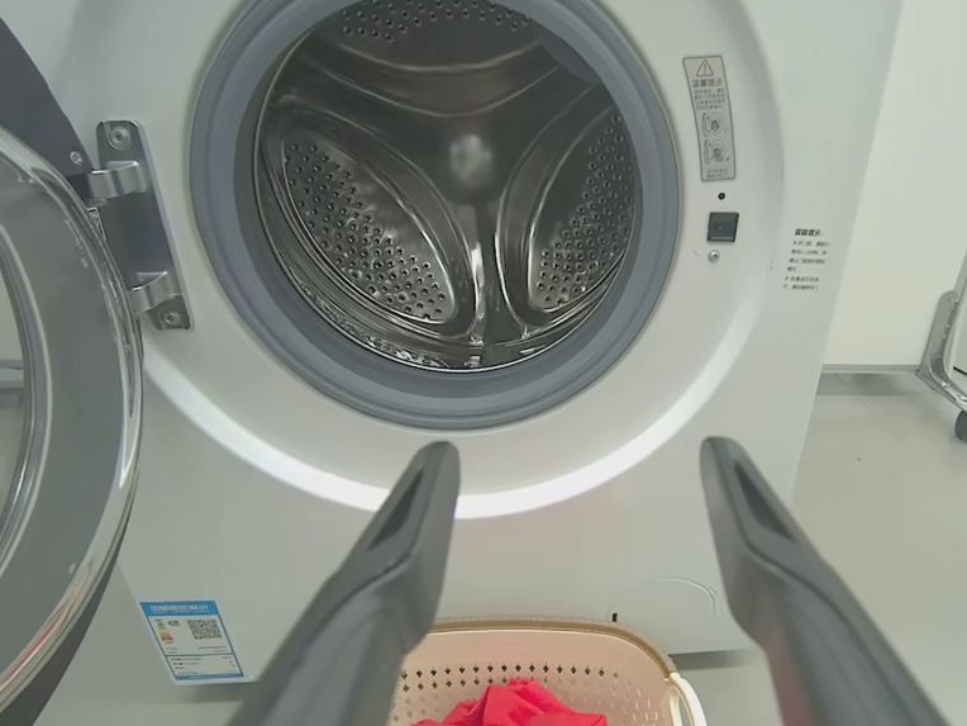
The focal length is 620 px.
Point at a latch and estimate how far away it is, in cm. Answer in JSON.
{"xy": [127, 210], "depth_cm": 38.3}
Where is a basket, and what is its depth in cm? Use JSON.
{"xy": [594, 663], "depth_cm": 50.9}
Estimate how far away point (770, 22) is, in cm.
36.5
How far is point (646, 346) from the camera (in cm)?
47.5
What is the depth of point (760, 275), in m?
0.443
